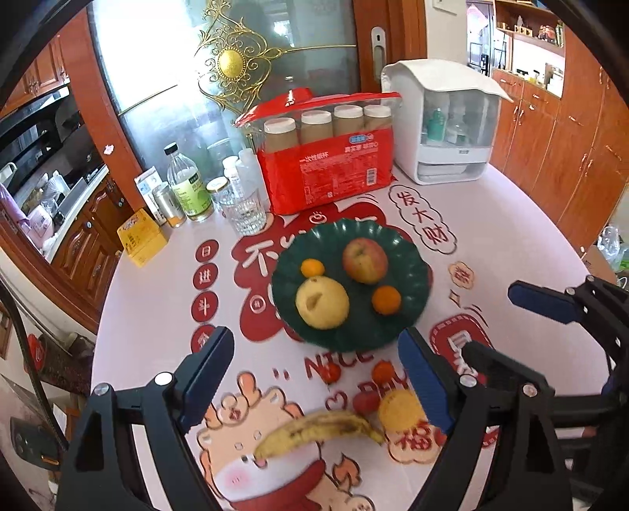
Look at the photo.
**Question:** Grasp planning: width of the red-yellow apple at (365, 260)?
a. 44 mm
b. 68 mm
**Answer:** b

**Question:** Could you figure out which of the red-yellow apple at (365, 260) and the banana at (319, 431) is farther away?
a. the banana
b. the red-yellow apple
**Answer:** b

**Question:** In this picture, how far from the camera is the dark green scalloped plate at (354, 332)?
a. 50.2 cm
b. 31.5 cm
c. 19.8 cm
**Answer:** b

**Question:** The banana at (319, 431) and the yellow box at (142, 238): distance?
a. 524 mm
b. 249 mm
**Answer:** a

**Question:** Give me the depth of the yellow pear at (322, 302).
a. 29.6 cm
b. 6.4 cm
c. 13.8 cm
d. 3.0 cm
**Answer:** a

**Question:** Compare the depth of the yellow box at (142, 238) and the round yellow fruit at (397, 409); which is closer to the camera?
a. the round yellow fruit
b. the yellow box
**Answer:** a

